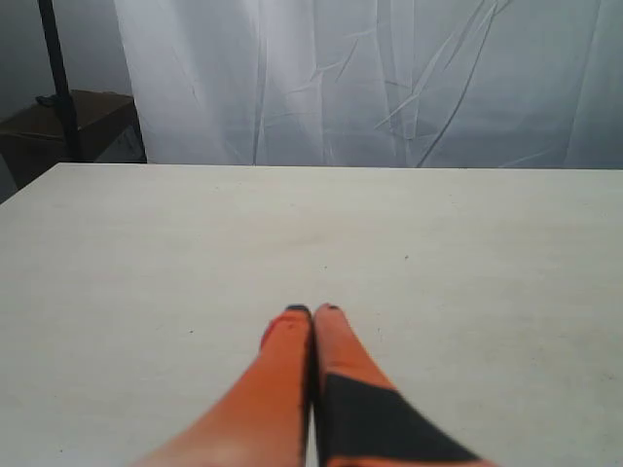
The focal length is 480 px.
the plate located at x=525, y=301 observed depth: Can't see any plate
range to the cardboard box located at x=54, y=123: 33 inches
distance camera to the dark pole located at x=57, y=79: 29 inches
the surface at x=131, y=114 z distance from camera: 37 inches
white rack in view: N
